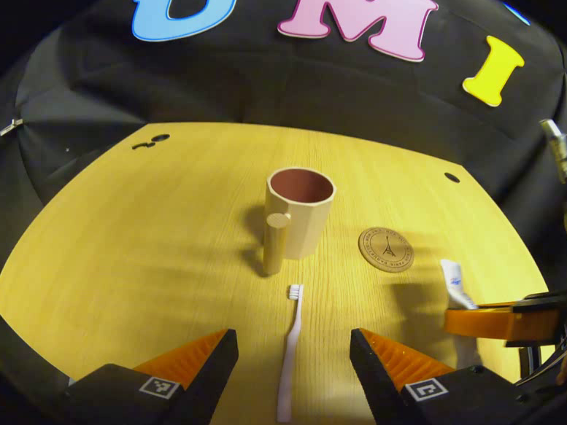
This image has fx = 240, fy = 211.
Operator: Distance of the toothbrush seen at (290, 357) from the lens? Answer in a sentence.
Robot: The camera sees the toothbrush seen at (290, 357) at a depth of 19.6 centimeters.
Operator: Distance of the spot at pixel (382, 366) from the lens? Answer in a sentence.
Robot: The camera sees the spot at pixel (382, 366) at a depth of 8.5 centimeters.
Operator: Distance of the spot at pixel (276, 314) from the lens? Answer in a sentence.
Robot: The camera sees the spot at pixel (276, 314) at a depth of 23.8 centimeters.
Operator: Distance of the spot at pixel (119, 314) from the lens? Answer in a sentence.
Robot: The camera sees the spot at pixel (119, 314) at a depth of 20.6 centimeters.
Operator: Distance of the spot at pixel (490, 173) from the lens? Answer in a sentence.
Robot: The camera sees the spot at pixel (490, 173) at a depth of 57.9 centimeters.
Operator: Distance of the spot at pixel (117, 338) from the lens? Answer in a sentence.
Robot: The camera sees the spot at pixel (117, 338) at a depth of 18.1 centimeters.
